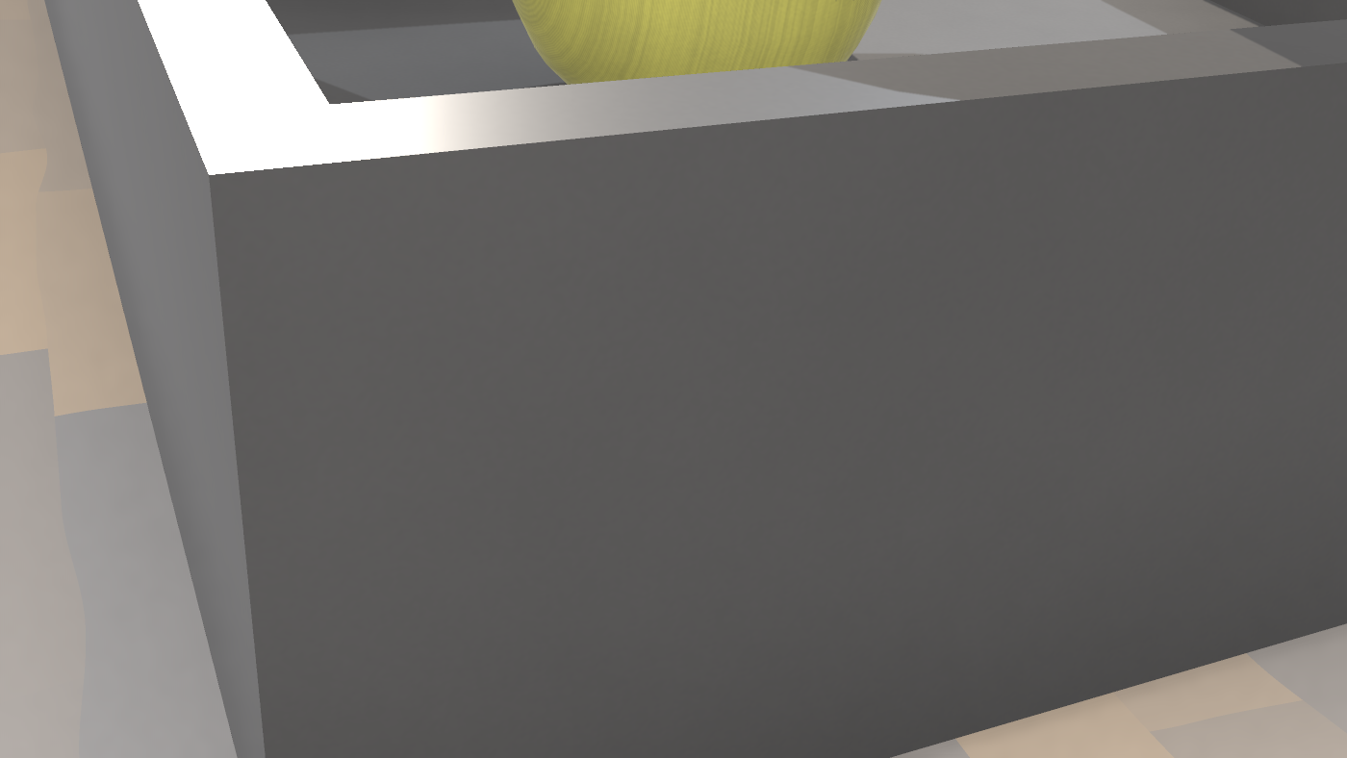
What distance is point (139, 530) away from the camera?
18.5 cm

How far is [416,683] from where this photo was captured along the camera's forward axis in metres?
0.12

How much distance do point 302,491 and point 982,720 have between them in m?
0.09

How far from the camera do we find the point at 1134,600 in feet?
0.53

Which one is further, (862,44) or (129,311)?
(862,44)

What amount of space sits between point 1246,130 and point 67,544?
14.1 cm

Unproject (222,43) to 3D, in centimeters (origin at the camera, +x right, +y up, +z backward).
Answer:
(-3.5, 2.6, -11.5)

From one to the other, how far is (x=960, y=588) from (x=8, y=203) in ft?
0.62

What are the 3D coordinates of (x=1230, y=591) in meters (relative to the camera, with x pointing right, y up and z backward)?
(0.064, -0.024, -0.169)

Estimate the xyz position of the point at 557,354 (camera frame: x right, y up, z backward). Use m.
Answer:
(-0.009, 0.002, -0.113)

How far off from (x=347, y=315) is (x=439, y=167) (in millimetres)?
12

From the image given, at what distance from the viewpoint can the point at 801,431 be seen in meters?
0.13

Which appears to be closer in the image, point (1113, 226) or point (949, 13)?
point (1113, 226)

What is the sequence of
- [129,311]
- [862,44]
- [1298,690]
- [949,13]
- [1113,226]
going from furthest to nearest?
[949,13] > [862,44] > [129,311] > [1298,690] > [1113,226]

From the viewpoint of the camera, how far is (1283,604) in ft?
0.57

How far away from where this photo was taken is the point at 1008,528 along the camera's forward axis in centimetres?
14.7

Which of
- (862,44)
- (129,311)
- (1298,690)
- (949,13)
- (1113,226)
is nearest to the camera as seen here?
(1113,226)

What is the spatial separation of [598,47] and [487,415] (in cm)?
15.9

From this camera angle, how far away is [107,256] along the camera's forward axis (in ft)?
0.80

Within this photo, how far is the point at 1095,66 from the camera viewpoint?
12.6cm

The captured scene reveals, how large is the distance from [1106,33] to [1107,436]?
25.1 centimetres

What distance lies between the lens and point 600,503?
12.3cm
